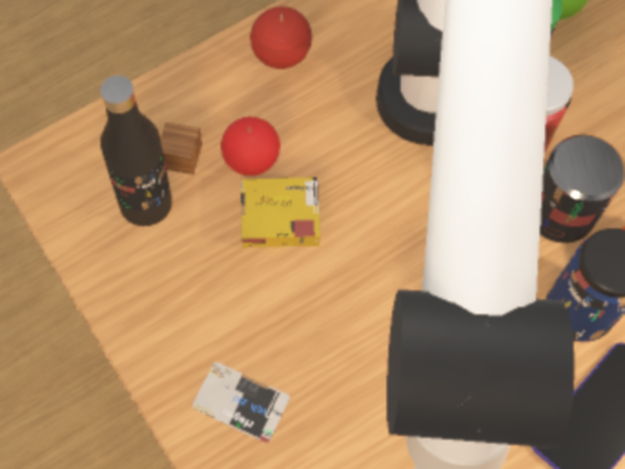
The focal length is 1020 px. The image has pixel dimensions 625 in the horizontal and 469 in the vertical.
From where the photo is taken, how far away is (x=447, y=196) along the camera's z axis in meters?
0.640

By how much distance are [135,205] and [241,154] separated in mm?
126

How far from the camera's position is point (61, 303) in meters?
1.857

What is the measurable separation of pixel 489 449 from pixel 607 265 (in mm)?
355

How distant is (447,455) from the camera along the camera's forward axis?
677 mm

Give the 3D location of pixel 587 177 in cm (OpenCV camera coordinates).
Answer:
(26.7, -5.5, 103.1)

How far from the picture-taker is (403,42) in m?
1.030

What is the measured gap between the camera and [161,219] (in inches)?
43.84

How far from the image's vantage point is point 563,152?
104.2 cm

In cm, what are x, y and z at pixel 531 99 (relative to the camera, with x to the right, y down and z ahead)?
(13.4, -8.3, 64.8)

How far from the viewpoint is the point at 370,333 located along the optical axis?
3.519ft

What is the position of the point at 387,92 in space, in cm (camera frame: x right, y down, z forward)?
(8.2, -15.8, 115.3)

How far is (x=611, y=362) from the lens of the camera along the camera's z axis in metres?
1.061

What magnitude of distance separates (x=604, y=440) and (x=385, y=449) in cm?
21.1

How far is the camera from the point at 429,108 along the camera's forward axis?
3.735 ft
